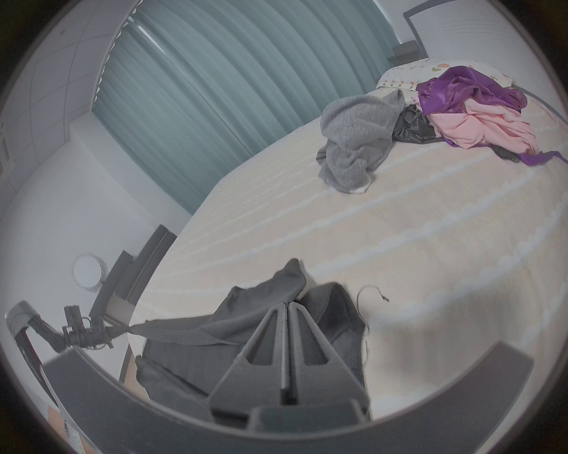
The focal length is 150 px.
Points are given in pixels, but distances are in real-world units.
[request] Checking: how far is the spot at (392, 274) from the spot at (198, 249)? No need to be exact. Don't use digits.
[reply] Fifty-seven centimetres.
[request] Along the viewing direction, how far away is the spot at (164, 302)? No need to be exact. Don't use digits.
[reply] Forty-three centimetres.
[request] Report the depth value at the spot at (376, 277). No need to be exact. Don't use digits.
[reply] Fourteen centimetres.
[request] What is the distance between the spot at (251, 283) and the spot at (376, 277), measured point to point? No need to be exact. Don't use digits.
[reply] Nineteen centimetres.
